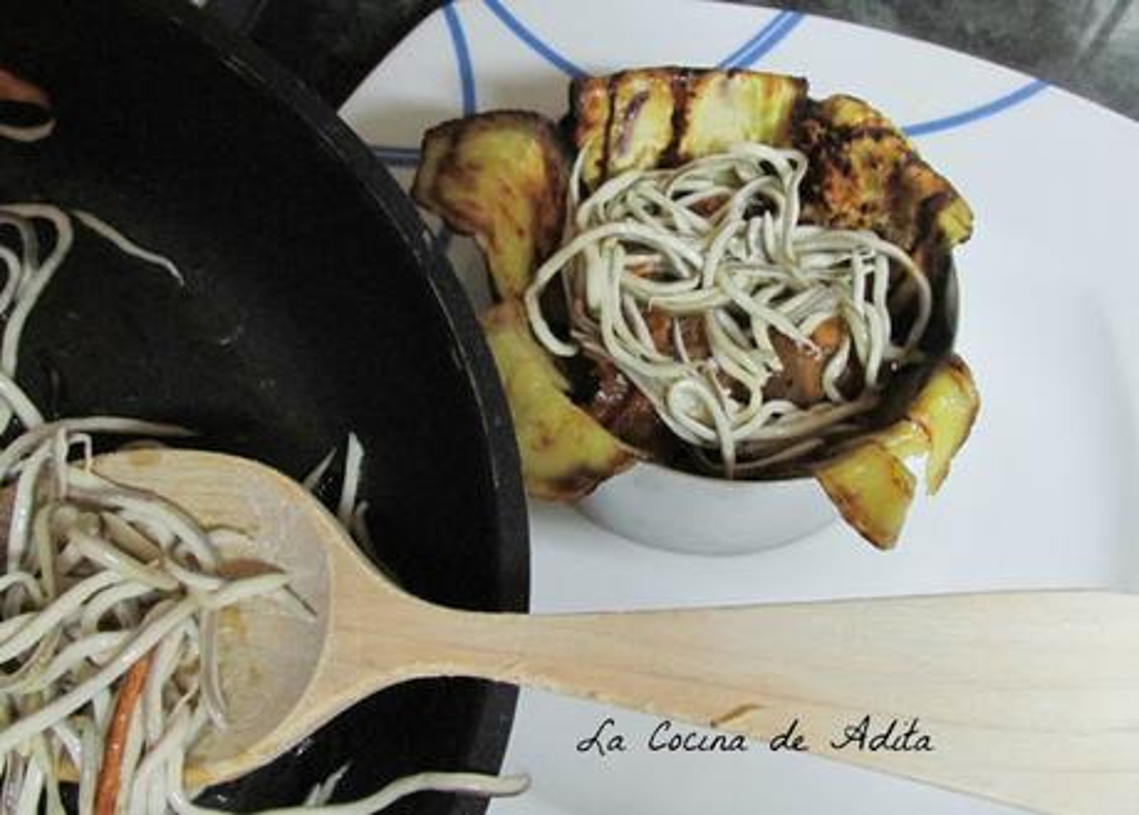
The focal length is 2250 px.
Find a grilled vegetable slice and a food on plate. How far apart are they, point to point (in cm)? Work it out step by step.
Grilled vegetable slice: at (677, 115), depth ≈ 50.0 cm
Food on plate: at (716, 281), depth ≈ 49.7 cm
Difference in the image plane ≈ 3.8 cm
Depth difference = 50.0 - 49.7 = 0.3 cm
Distance = sqrt(difference in the image plane^2 + depth difference^2) = sqrt(3.8^2 + 0.3^2) = 3.8 cm
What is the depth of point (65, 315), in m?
0.496
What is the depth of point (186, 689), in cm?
44.0
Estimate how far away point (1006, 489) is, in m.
0.515
